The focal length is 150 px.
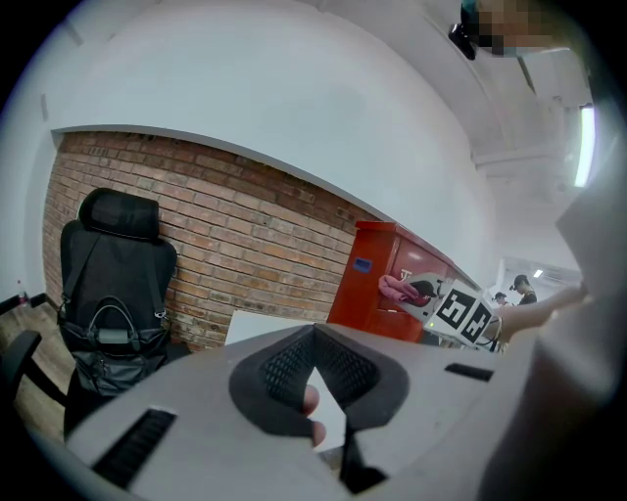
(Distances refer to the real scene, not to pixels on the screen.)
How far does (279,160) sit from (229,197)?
10.97 inches

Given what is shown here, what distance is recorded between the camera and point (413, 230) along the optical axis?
788mm

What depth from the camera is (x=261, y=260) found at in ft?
2.226

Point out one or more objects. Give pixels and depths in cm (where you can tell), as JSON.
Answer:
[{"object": "dark bag", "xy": [113, 341]}, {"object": "box", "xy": [380, 271], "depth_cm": 35.6}, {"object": "cloth", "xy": [398, 288], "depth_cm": 29.5}]

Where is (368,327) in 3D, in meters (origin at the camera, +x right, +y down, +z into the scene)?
(0.151, 0.203, 0.352)

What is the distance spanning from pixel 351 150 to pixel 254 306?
35.07 inches

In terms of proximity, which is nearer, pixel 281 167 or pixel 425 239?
pixel 281 167

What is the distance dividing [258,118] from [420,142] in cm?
102.4

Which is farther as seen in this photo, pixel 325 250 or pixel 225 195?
pixel 325 250

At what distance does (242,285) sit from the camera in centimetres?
66.4

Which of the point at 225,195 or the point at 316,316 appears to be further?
the point at 316,316

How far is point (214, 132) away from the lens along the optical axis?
41.2cm

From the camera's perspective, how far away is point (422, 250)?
1.222ft

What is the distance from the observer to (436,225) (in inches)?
34.25

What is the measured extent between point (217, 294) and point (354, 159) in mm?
902

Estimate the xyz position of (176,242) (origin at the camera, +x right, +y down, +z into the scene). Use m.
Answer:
(-0.618, -0.040, 0.540)

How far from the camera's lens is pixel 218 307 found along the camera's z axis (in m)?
0.638

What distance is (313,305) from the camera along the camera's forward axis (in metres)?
0.797
